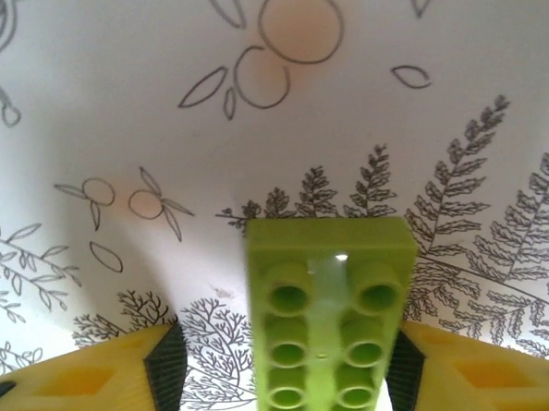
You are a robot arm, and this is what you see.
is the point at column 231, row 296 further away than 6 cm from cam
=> yes
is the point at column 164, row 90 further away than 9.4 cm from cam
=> no
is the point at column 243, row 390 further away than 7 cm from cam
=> yes
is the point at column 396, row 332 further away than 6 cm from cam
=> yes
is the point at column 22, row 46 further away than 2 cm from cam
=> yes
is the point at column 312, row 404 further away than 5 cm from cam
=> yes
